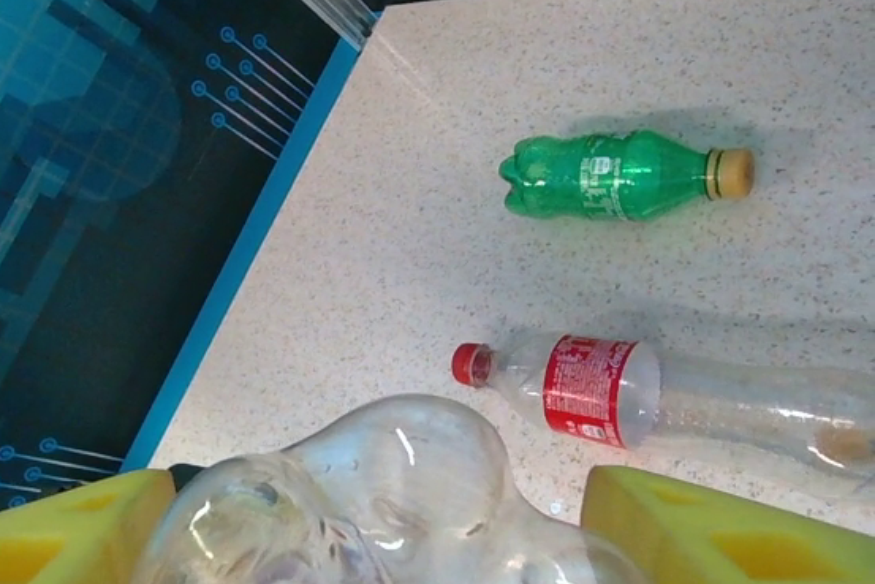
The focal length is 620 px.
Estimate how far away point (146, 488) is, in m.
0.08
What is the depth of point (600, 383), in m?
0.34
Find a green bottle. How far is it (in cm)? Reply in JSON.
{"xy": [622, 178], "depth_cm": 39.0}
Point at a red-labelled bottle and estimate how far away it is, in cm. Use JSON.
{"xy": [654, 394], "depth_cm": 37.4}
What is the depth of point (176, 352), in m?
0.78
